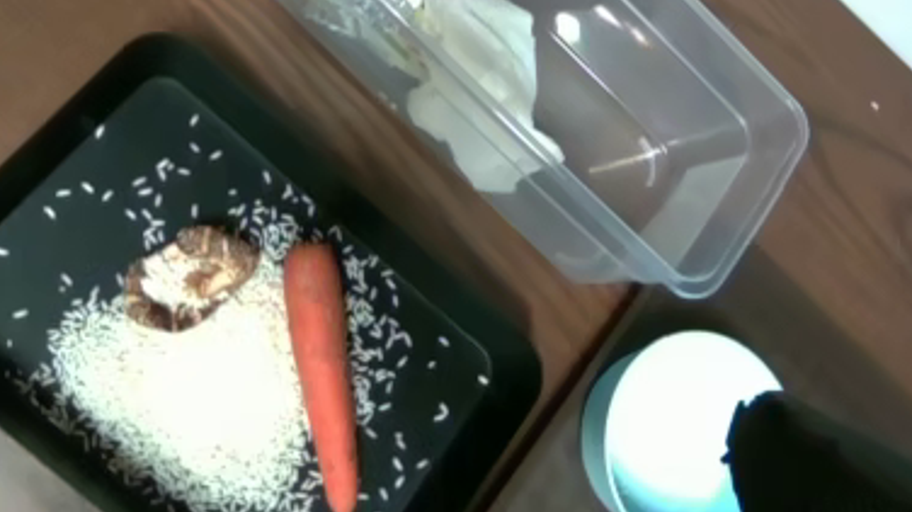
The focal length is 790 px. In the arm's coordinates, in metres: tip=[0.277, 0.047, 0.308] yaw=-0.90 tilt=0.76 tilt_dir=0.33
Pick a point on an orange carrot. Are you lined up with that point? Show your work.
Orange carrot: pixel (316, 302)
Where the gripper would land if it went straight down: (166, 377)
Gap right in the image ≈ 0.068 m
Gap up in the image ≈ 0.036 m
Image right, in the arm's axes = (cos(yaw), sin(yaw)) = (cos(-0.90), sin(-0.90)) = (0.622, -0.783)
Image up, in the arm's axes = (-sin(yaw), cos(yaw)) = (0.783, 0.622)
Move = gap right × image right + gap up × image up = 0.068 × (0.622, -0.783) + 0.036 × (0.783, 0.622) = (0.070, -0.031) m
Goal = tip + move = (0.277, 0.047) + (0.070, -0.031) = (0.347, 0.016) m
Distance to move = √(0.070² + (-0.031)²) = 0.077 m
Lined up (within 0.02 m)? 0.077 ≥ 0.02, so no
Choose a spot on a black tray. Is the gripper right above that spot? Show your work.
Black tray: pixel (166, 100)
Where the gripper would land if it went straight down: (166, 377)
Gap right in the image ≈ -0.009 m
Gap up in the image ≈ 0.141 m
Image right, in the arm's axes = (cos(yaw), sin(yaw)) = (cos(-0.90), sin(-0.90)) = (0.622, -0.783)
Image up, in the arm's axes = (-sin(yaw), cos(yaw)) = (0.783, 0.622)
Move = gap right × image right + gap up × image up = -0.009 × (0.622, -0.783) + 0.141 × (0.783, 0.622) = (0.105, 0.095) m
Goal = tip + move = (0.277, 0.047) + (0.105, 0.095) = (0.382, 0.142) m
Distance to move = √(0.105² + 0.095²) = 0.142 m
Lined up (within 0.02 m)? 0.142 ≥ 0.02, so no
